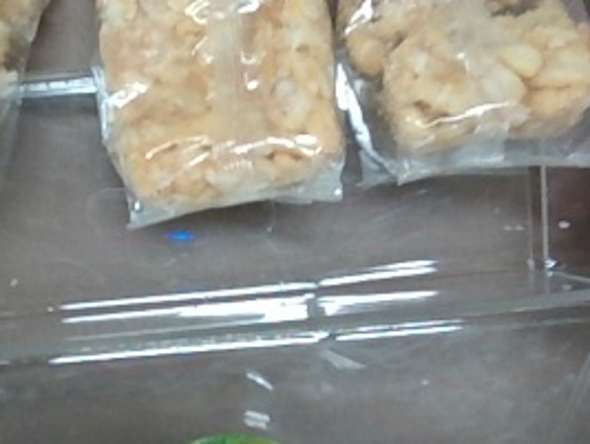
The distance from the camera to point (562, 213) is 12.0 inches.
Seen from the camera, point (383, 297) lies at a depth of 11.9 inches.
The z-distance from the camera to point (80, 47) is 11.6 inches.
